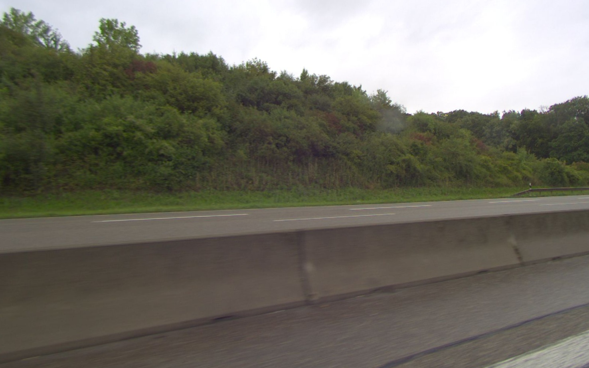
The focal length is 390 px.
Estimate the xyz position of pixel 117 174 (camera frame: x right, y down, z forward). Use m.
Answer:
(-10.59, -0.58, 23.97)

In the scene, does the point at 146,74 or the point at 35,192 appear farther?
the point at 146,74

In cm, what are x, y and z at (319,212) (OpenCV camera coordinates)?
(106, 118, 1675)

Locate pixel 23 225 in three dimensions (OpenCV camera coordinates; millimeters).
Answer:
(-8797, 1291, 13210)

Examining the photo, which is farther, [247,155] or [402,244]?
[247,155]

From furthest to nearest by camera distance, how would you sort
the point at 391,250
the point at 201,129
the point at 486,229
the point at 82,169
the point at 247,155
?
the point at 247,155 > the point at 201,129 > the point at 82,169 > the point at 486,229 > the point at 391,250

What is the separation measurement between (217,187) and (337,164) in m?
11.3

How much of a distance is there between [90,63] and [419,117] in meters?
35.7

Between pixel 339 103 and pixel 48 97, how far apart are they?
27.1m

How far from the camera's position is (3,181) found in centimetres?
2159

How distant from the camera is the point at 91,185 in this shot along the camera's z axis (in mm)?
23179

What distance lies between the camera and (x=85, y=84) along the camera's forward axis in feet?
102

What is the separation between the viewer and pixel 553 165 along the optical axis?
46.1 m

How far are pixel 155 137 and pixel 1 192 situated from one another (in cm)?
848

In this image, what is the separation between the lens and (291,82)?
44.0 metres

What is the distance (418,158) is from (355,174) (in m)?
8.87

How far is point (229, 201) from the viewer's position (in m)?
23.6

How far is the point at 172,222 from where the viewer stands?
13677mm

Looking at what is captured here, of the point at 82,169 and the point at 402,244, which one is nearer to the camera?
the point at 402,244

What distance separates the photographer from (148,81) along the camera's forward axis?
30982 millimetres

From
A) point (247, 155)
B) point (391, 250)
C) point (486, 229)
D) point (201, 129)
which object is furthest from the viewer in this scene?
point (247, 155)

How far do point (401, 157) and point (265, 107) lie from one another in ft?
45.4

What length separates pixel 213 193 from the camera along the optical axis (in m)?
25.5
